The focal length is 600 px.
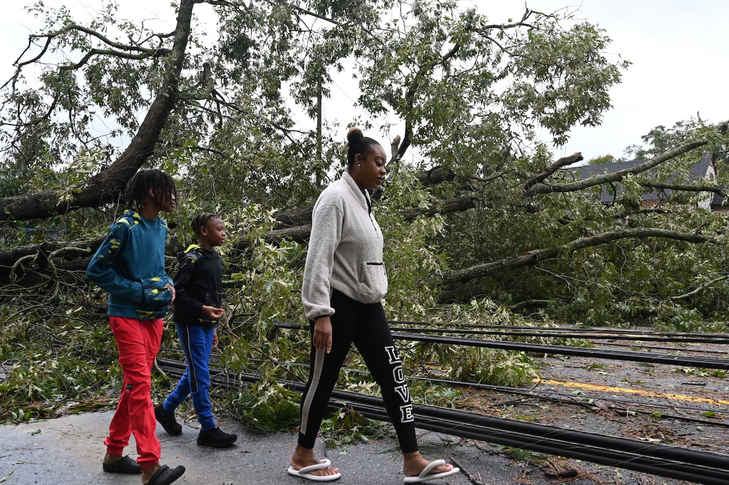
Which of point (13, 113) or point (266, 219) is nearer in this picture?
point (266, 219)

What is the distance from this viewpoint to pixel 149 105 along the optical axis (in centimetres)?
1060

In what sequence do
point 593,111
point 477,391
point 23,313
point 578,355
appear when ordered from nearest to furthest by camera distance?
1. point 578,355
2. point 477,391
3. point 23,313
4. point 593,111

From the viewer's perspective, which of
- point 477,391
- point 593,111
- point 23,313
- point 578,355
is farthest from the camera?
point 593,111

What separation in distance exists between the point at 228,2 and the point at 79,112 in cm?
315

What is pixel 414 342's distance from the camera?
17.4 ft

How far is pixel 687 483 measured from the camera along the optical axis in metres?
2.78

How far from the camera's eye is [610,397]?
4591 millimetres

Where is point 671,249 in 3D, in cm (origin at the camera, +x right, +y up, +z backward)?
(493, -11, -976)

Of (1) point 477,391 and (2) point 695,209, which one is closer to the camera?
(1) point 477,391

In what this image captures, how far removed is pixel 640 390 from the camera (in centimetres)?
489

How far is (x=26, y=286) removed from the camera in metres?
7.31

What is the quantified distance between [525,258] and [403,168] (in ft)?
9.11

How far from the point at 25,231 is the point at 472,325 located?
6.33 meters

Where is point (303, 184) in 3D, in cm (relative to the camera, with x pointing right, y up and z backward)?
(-94, 89, -927)

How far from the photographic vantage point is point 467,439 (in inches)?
136

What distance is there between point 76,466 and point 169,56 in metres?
7.46

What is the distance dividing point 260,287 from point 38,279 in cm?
410

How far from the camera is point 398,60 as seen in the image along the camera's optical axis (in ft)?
28.0

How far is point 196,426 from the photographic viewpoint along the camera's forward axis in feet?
13.1

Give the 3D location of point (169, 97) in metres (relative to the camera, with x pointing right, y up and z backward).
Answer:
(-2.99, 2.23, -9.24)

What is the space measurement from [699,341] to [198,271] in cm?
280

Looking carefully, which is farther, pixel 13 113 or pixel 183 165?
pixel 13 113
